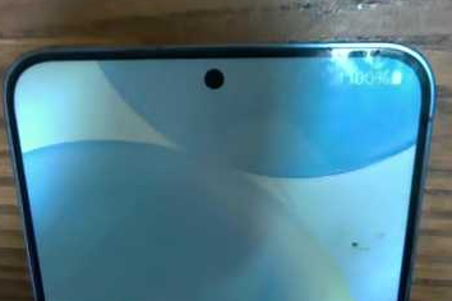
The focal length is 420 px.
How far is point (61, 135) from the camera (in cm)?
7.7
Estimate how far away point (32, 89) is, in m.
0.075
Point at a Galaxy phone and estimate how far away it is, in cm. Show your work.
Location: (217, 227)
Opposite edges: (26, 235), (416, 235)
Size in pixels = 416 - 26 = 390 px
True size ≈ 7.7 cm
Depth = focal length × true size / size in pixels = 420 × 7.7 / 390 = 8.3 cm
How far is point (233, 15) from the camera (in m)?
0.076
